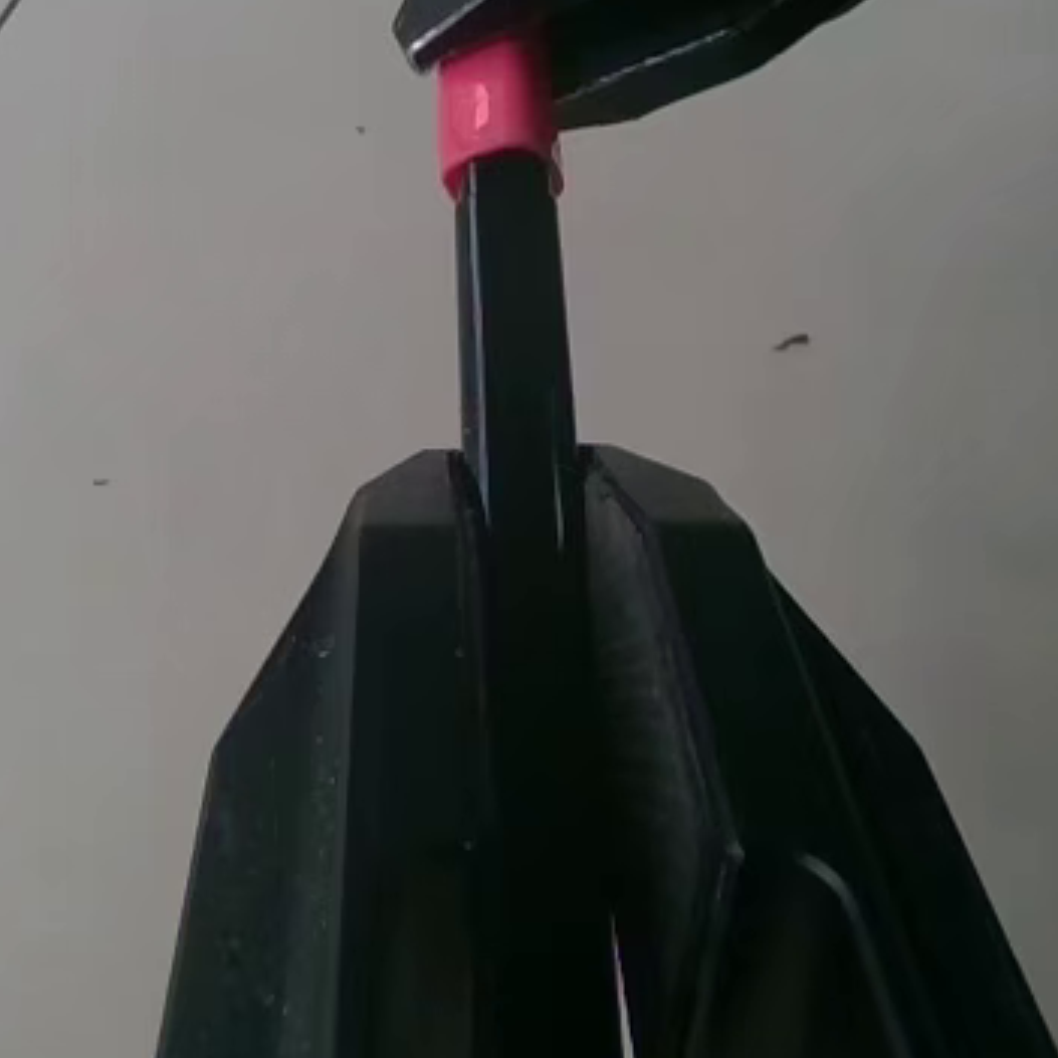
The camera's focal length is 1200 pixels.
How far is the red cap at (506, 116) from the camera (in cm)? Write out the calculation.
Physical size ≈ 1.0 cm
Edges: (437, 118), (548, 115)
Size in the image = √((548 - 437)² + (118 - 115)²) = 111 px
Depth = focal length · physical size / size in the image = 1200 · 1.0 / 111 = 10.8 cm
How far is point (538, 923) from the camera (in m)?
0.073
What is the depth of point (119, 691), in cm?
15.4
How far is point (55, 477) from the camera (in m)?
0.173
